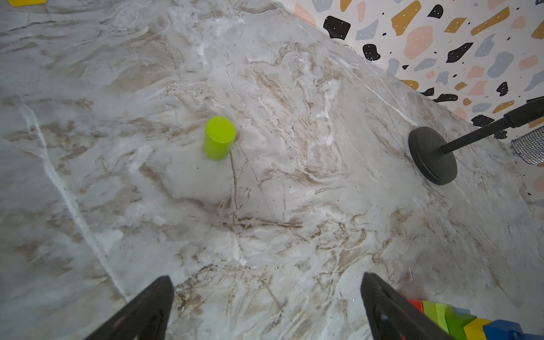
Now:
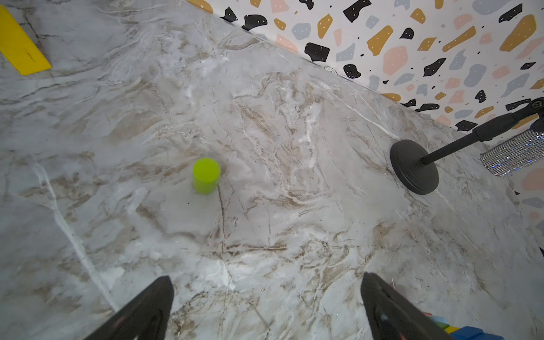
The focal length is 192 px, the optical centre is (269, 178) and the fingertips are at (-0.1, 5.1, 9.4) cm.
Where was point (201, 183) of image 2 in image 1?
[215, 145]
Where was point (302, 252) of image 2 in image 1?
[318, 232]
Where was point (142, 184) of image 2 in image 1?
[147, 141]
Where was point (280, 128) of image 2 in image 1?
[298, 100]
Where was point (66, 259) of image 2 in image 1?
[56, 215]
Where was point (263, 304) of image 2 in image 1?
[277, 283]
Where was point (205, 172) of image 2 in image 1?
[220, 132]
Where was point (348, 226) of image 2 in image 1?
[366, 210]
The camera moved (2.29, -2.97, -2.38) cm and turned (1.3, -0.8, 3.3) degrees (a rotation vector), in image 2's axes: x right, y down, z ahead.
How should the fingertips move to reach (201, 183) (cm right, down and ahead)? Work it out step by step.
In image 1: (215, 145)
Lens distortion: small
With the camera's turn undone = (215, 145) rotated by (-1.3, 0.8, -3.3) degrees = (216, 153)
Parallax in y = 153 - 183 = -30 px
Pixels from centre = 153 - 178 = -25 px
Depth = (focal length × move down - pixels from centre × move ahead) / parallax = (192 × (-2.97) - (-25) × (-2.38)) / (-30) = (-570.24 - 59.5) / (-30) = -629.74 / (-30) = 21.0 cm
Right of the camera = (x - centre x) × depth / focal length = (201 - 269) × 21.0 / 192 = -7.4 cm
Down from the camera = (y - centre y) × depth / focal length = (183 - 178) × 21.0 / 192 = 0.5 cm
From the fingertips = (right, down, depth) - fingertips = (-7.4, 0.5, 21.0) - (-0.1, 5.1, 9.4) = (-7.3, -4.6, 11.6) cm
Would the fingertips close on that exact spot? no
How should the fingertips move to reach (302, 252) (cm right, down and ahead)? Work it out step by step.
In image 1: (318, 232)
Lens distortion: small
With the camera's turn undone = (318, 232) rotated by (-1.3, 0.8, -3.3) degrees = (324, 234)
Parallax in x = 324 - 302 = 22 px
Pixels from centre = 324 - 269 = 55 px
Depth = (focal length × move right - pixels from centre × move ahead) / parallax = (192 × 2.29 - 55 × (-2.38)) / 22 = (439.68 - (-130.9)) / 22 = 570.58 / 22 = 25.9 cm
Right of the camera ≈ 4.5 cm
Down from the camera ≈ 9.4 cm
From the fingertips = (right, down, depth) - fingertips = (4.5, 9.4, 25.9) - (-0.1, 5.1, 9.4) = (4.6, 4.3, 16.5) cm
Would the fingertips close on that exact spot? no
